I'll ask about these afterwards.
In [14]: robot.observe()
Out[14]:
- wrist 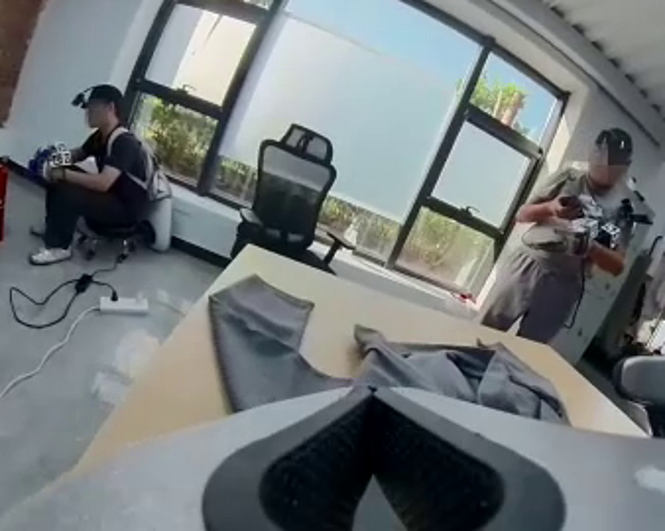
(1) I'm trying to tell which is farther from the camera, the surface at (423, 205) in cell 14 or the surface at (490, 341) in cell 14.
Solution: the surface at (423, 205) in cell 14
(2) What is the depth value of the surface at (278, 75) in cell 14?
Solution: about 6.6ft
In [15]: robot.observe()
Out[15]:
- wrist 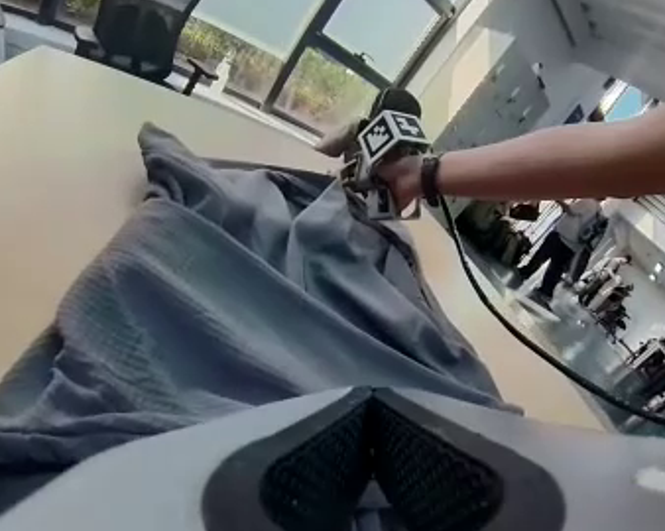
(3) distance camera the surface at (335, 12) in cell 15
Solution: about 5.5ft
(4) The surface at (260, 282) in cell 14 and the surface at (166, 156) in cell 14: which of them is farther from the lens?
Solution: the surface at (166, 156) in cell 14
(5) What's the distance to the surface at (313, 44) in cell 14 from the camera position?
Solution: about 6.4ft
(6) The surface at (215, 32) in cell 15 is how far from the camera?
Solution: about 5.2ft
